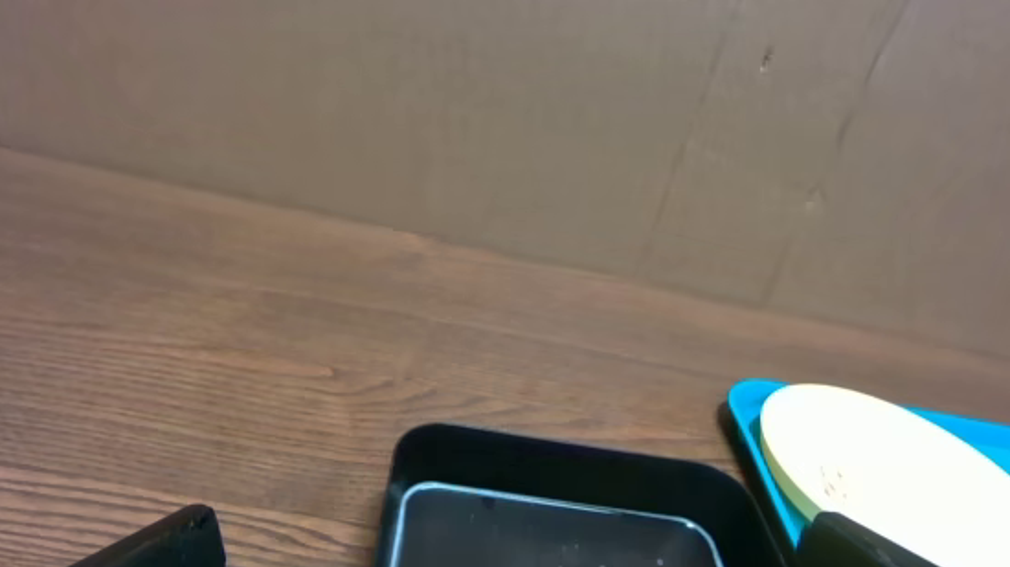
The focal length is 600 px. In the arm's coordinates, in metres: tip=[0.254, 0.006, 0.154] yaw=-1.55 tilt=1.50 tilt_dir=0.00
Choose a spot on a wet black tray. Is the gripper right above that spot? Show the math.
Wet black tray: at (566, 549)
Where the gripper would land: below the picture
Gap right in the picture ~ 0.067 m
Gap up in the picture ~ 0.140 m
Picture right, in the arm's axes = (cos(yaw), sin(yaw)) = (cos(-1.55), sin(-1.55)) = (0.021, -1.000)
Picture up, in the arm's axes = (-sin(yaw), cos(yaw)) = (1.000, 0.021)
Move = gap right * picture right + gap up * picture up = 0.067 * (0.021, -1.000) + 0.140 * (1.000, 0.021) = (0.141, -0.064) m
Goal = tip + move = (0.254, 0.006) + (0.141, -0.064) = (0.395, -0.058) m
Distance to move = sqrt(0.141**2 + (-0.064)**2) = 0.155 m
Lined up (within 0.02 m)? 0.155 >= 0.02, so no
